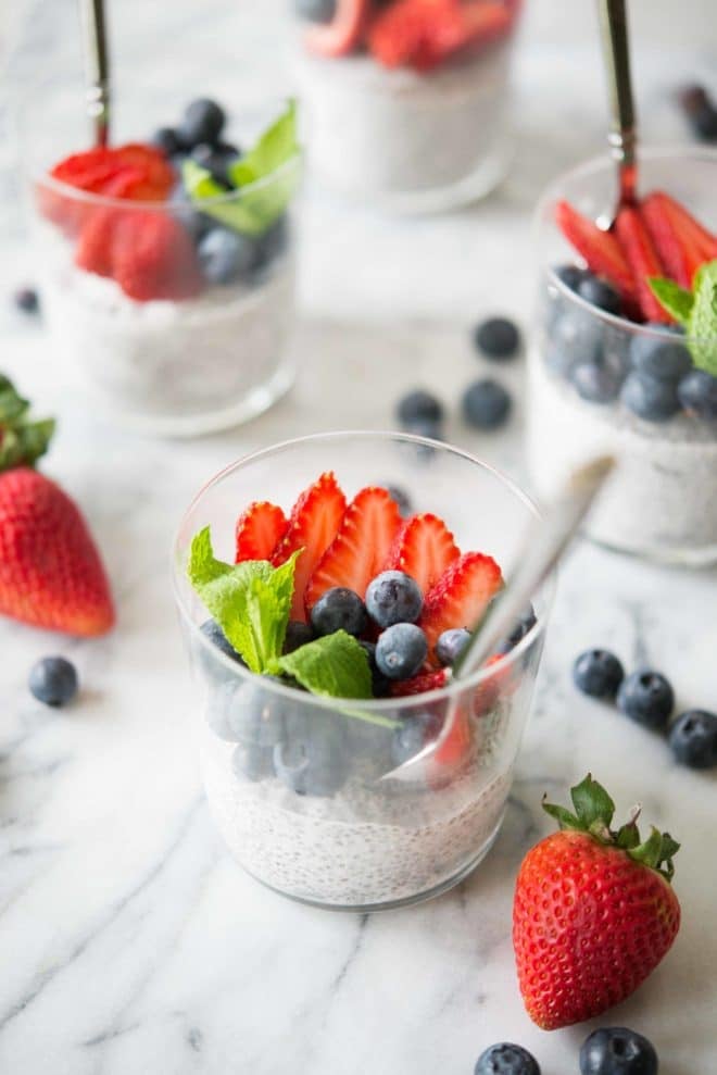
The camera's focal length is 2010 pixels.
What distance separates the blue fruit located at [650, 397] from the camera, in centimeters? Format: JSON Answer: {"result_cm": 53.1}
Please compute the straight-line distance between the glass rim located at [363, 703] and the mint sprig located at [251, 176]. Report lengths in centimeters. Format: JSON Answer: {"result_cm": 22.3}
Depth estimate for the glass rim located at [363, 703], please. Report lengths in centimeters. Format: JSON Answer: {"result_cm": 42.0}
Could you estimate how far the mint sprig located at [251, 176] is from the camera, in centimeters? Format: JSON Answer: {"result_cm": 59.0}
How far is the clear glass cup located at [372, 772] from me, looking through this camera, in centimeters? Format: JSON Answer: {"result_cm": 43.2}
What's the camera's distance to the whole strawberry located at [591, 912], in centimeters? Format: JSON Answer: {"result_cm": 43.5}
